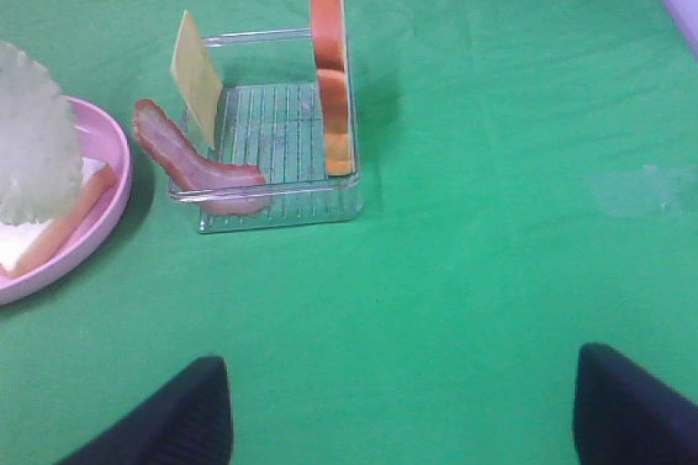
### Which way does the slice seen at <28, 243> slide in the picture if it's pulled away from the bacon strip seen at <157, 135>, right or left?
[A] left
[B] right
A

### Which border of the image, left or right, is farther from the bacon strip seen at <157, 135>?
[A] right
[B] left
A

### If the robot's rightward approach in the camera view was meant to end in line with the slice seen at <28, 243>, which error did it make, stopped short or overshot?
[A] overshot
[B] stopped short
A

